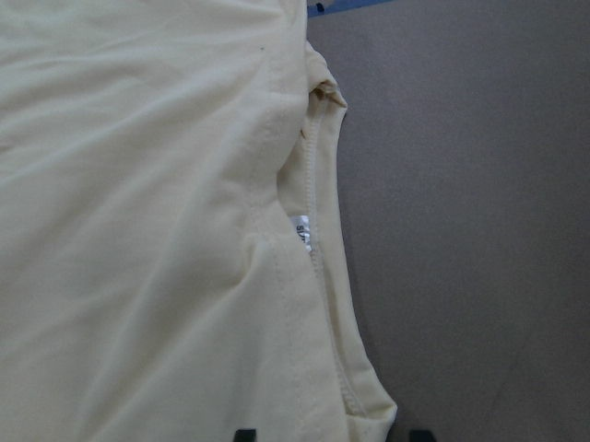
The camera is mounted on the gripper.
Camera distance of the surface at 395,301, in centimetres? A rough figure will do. 19 centimetres.
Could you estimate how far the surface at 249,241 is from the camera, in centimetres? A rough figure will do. 20 centimetres.
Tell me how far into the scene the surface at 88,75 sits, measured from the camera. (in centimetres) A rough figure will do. 25 centimetres.
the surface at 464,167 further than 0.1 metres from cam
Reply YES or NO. YES.
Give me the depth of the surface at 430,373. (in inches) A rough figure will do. 7 inches.
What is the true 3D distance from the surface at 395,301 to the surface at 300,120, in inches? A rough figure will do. 4 inches.
